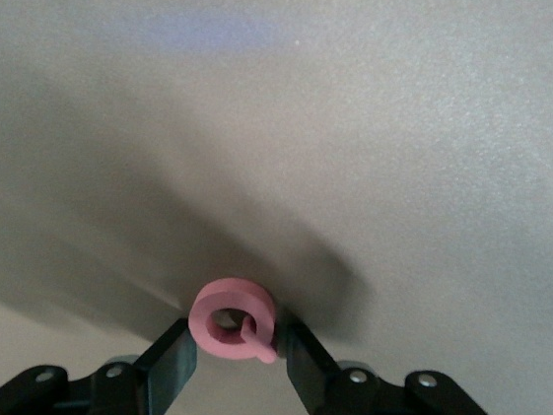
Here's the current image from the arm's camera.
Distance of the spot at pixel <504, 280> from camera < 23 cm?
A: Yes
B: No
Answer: A
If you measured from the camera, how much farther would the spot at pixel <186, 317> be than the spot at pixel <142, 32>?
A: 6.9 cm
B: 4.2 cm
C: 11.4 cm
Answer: B
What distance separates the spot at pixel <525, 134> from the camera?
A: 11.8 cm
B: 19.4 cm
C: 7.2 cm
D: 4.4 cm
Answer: A
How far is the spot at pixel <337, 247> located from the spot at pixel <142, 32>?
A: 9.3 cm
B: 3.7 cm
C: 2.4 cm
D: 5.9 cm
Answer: A
